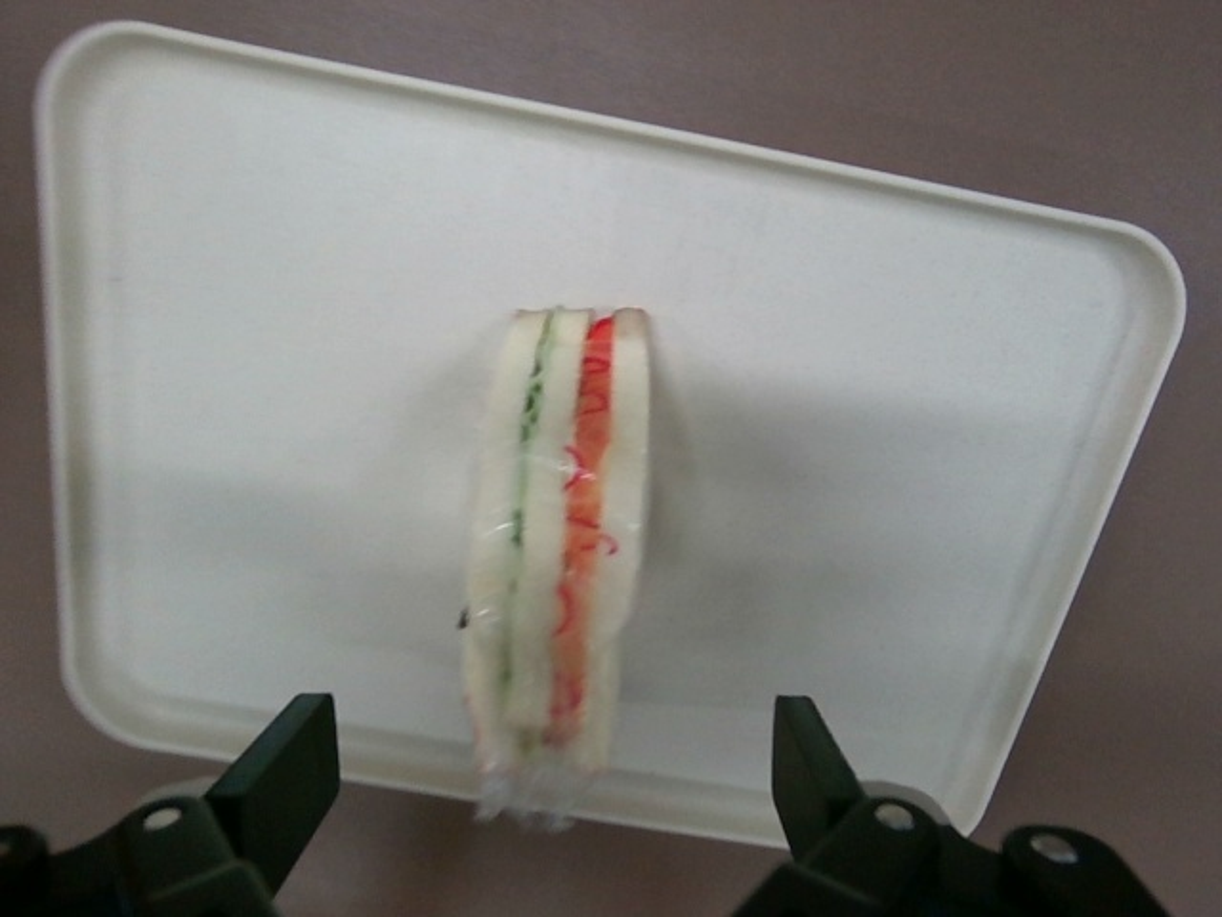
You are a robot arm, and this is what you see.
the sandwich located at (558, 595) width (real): 2 inches.
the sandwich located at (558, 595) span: 6 inches.
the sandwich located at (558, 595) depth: 8 inches.
